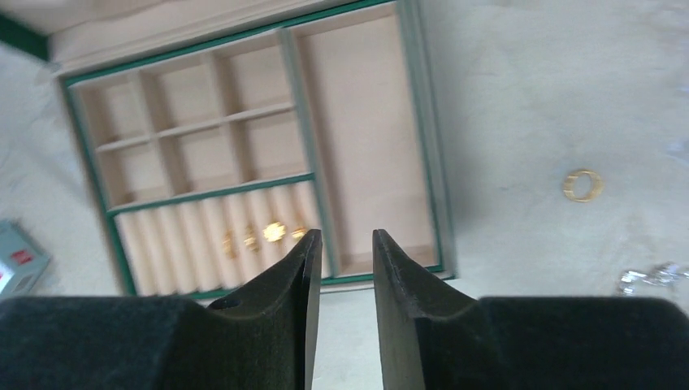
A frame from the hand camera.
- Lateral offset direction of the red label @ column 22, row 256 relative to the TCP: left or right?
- left
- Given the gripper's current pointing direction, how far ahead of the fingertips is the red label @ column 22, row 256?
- 70 mm
